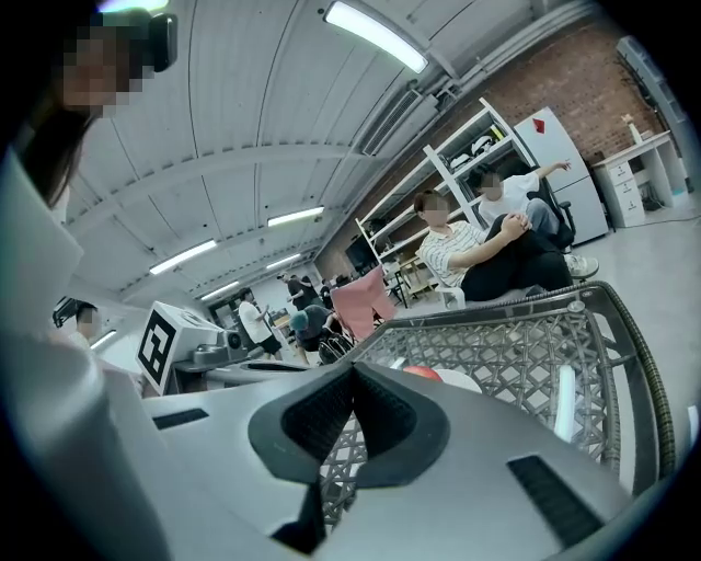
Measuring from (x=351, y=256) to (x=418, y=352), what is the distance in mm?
4036

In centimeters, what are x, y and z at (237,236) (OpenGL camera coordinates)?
(-234.5, 87.7, -285.5)

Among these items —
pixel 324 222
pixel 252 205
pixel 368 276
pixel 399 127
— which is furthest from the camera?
pixel 324 222

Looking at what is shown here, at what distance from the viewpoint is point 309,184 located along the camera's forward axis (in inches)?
107.80

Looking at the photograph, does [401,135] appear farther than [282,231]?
No

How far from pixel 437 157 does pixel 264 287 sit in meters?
4.838

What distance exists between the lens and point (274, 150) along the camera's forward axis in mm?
1600

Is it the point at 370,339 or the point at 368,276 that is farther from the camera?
the point at 368,276

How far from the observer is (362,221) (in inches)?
126.33

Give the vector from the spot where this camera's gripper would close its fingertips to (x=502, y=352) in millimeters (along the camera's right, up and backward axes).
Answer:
(234, -58, -85)

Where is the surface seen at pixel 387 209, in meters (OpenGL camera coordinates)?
(0.664, 1.423, -3.179)

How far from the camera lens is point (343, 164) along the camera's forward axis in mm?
2421

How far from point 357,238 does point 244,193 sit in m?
2.518

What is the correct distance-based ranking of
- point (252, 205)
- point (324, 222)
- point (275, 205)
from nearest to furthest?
point (252, 205) < point (275, 205) < point (324, 222)

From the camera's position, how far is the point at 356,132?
2.012m

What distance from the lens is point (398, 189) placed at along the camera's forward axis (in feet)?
7.952

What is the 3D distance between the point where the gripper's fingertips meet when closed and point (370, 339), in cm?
45.4

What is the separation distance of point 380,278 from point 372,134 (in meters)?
2.164

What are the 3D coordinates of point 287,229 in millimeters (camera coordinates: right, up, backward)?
(-1607, 1211, -3731)

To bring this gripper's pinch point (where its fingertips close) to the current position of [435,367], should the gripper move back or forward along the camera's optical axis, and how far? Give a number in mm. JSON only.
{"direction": "forward", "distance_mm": 154}

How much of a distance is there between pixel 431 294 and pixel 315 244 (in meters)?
3.415

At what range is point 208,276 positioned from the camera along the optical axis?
11.335ft

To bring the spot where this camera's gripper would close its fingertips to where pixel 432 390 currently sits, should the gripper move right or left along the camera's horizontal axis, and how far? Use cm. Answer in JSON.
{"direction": "right", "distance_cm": 5.0}

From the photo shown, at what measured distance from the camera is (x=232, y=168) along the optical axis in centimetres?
155.0

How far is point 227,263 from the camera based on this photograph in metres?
3.505

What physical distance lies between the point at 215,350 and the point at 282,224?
3.819 m

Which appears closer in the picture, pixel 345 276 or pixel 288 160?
pixel 288 160
